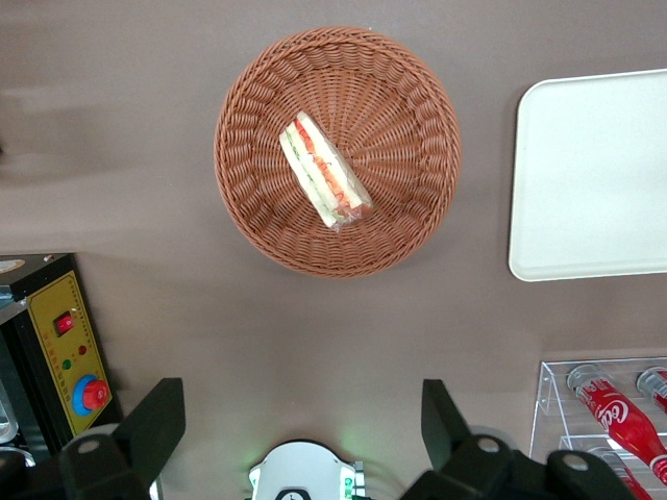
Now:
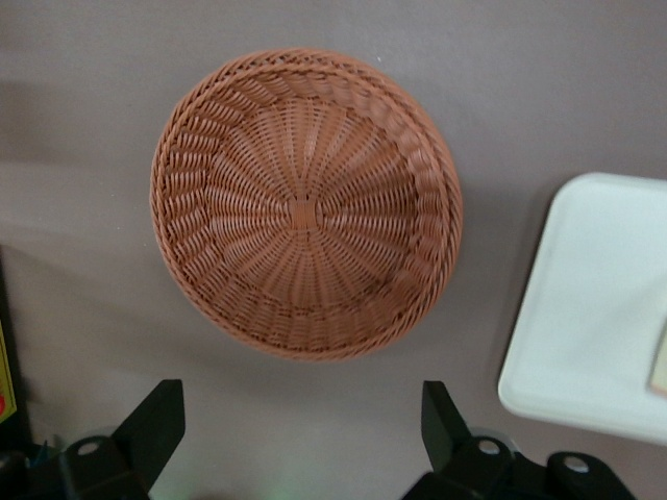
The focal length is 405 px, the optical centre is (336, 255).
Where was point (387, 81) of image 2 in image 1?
[386, 39]
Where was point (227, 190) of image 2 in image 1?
[271, 155]
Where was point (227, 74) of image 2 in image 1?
[265, 59]
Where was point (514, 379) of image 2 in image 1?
[520, 256]
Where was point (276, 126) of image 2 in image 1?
[302, 95]
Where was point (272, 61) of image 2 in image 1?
[298, 42]
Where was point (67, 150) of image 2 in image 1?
[126, 155]
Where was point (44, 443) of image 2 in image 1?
hidden
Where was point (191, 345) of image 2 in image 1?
[256, 298]
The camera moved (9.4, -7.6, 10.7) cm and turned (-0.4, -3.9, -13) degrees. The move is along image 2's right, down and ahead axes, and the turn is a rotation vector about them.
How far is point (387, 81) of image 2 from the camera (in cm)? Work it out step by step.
Same point in image 1: (386, 39)
Lens distortion: small
With the camera's turn undone = (386, 39) rotated by (0.4, 3.9, 13) degrees = (463, 52)
Disparity in x = 463 − 387 = 76 px
Pixels from centre = 463 − 336 = 127 px
Depth = (focal length × move right − pixels from centre × move ahead) / disparity = (405 × 9.4 − 127 × 10.7) / 76 = (3807 − 1358.9) / 76 = 2448.1 / 76 = 32.2 cm
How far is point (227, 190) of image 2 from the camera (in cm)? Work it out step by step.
Same point in image 1: (271, 155)
Lens distortion: small
With the camera's turn undone = (271, 155) rotated by (0.4, 3.9, 13) degrees = (323, 144)
Disparity in x = 323 − 227 = 96 px
Pixels from centre = 323 − 336 = -13 px
Depth = (focal length × move right − pixels from centre × move ahead) / disparity = (405 × 9.4 − (-13) × 10.7) / 96 = (3807 − (-139.1)) / 96 = 3946.1 / 96 = 41.1 cm
